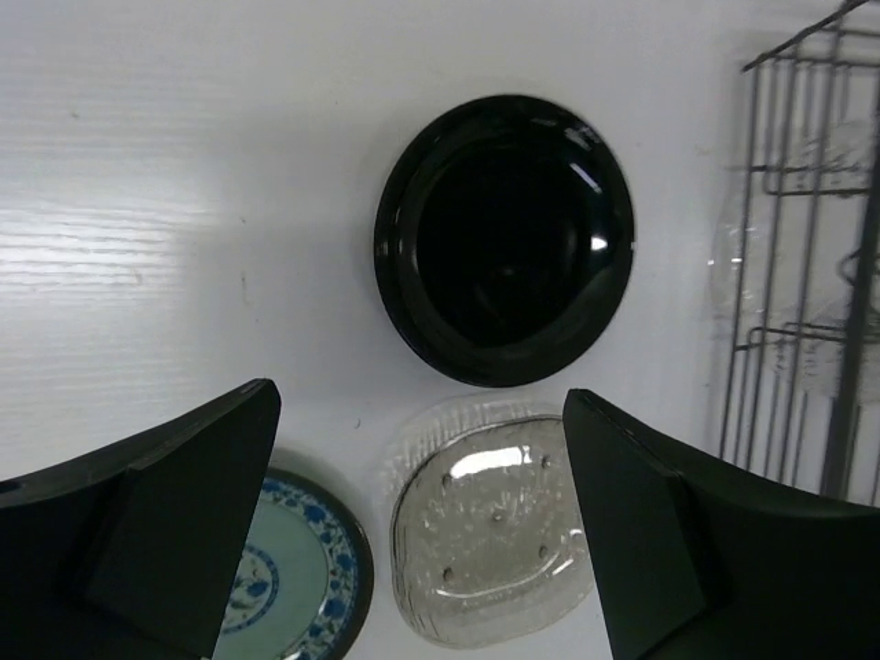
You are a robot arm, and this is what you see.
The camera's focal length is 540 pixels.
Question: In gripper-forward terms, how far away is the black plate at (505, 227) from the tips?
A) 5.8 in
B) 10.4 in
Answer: A

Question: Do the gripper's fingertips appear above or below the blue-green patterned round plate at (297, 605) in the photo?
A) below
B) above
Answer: B

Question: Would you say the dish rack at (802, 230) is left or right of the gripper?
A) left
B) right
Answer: B

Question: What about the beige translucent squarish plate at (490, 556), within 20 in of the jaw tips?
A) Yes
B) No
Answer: A

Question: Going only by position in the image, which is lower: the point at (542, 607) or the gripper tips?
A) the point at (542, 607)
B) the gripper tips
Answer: A

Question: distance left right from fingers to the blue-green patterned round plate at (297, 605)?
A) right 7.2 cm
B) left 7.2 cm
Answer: B

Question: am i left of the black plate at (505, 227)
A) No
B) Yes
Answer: B

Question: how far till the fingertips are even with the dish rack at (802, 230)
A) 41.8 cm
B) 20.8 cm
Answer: B

